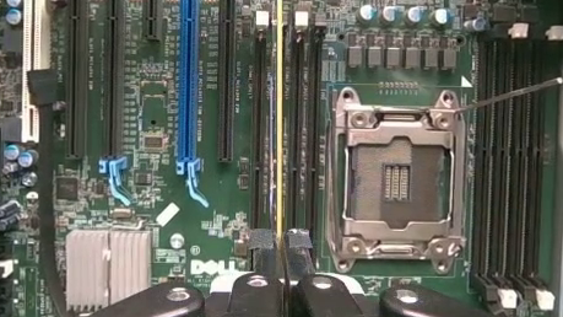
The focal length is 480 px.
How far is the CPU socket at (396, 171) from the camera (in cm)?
27.0
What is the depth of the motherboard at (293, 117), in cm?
27.4
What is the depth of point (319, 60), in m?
0.269
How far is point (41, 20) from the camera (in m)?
0.257
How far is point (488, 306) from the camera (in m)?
0.261
